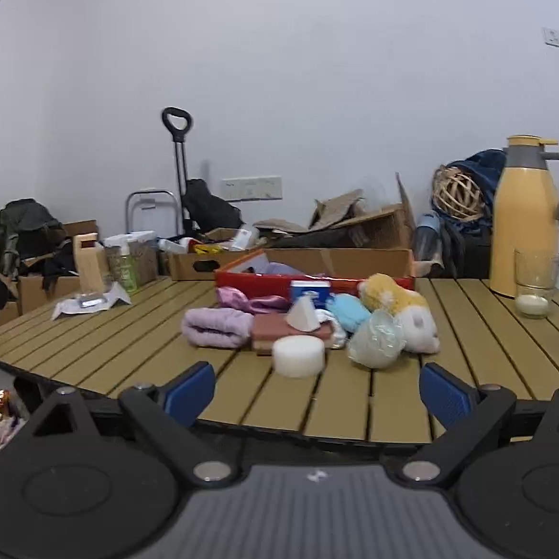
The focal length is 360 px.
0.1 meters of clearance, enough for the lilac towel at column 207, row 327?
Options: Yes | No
Yes
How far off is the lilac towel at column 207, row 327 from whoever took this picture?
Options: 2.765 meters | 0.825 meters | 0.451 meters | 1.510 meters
0.451 meters
